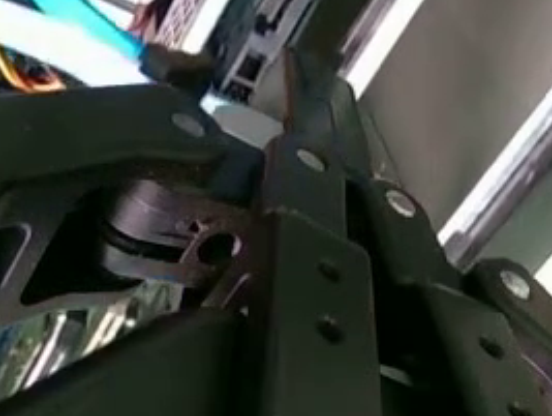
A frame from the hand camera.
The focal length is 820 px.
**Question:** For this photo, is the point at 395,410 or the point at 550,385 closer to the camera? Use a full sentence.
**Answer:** Looking at the point at 395,410 and the point at 550,385, what sits nearer the lens is the point at 395,410.

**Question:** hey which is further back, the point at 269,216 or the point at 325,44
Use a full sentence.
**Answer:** Of the point at 269,216 and the point at 325,44, the one sitting further away is the point at 325,44.

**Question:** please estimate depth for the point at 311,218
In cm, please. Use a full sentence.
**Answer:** The distance from the camera to the point at 311,218 is 11.1 centimeters.

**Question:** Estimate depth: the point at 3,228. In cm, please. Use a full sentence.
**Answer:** The point at 3,228 has a depth from the camera of 9.4 centimeters.

